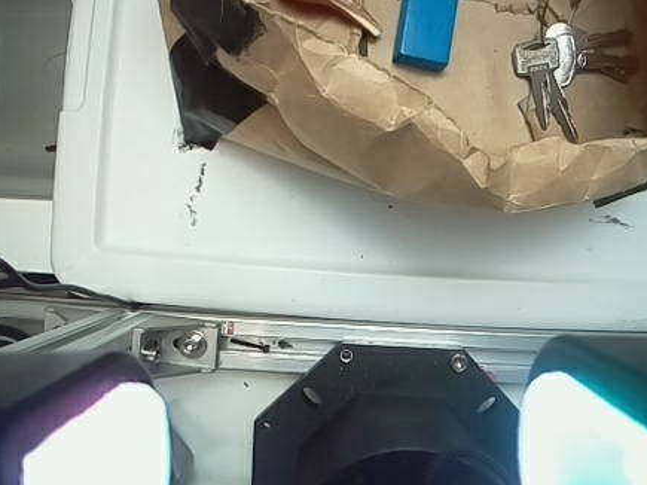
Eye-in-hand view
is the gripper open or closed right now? the gripper looks open, with a wide gap between its two fingers.
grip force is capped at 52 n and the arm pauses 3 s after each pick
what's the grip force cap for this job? 52 n
Checking: how far is the white lid @ (396, 246) from my camera right now? 27.5 centimetres
Give the depth of pixel (211, 447) relative to the camera. 28.1 centimetres
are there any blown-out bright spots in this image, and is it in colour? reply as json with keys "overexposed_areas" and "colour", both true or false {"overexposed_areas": true, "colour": true}
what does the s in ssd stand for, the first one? solid
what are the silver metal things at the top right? a bunch of keys
